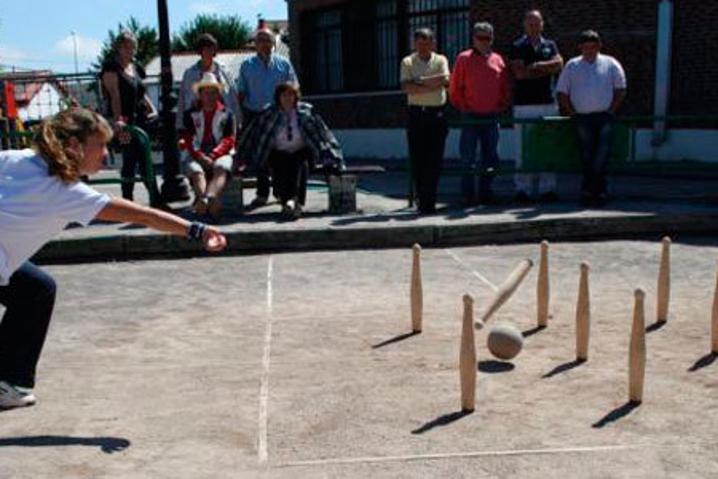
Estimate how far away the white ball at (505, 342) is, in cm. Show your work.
Edges: (485, 342), (524, 342)
Actual span ≈ 22.4 cm
Span in pixels = 524 - 485 = 39 px
Focal length ≈ 920 px
Distance = focal length × actual span / span in pixels = 920 × 22.4 / 39 = 528.4 cm
